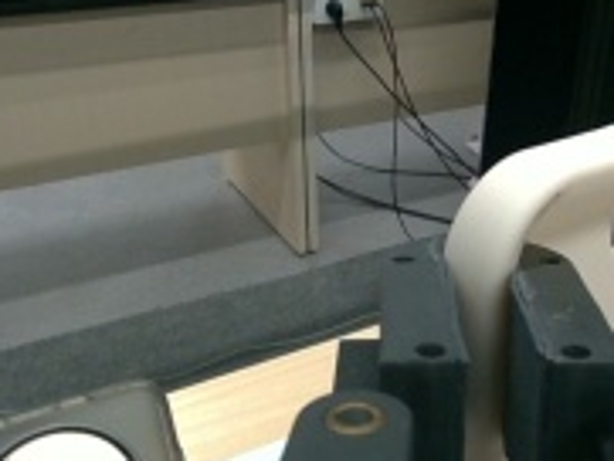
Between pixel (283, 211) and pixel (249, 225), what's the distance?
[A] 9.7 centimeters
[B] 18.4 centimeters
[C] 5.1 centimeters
B
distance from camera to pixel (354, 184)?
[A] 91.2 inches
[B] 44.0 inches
A
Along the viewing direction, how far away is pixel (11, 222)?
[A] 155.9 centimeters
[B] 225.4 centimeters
B
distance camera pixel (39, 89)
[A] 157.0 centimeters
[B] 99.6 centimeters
A
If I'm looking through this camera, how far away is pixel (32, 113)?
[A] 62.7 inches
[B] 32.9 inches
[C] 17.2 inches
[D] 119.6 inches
A
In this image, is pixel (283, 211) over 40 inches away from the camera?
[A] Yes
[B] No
A
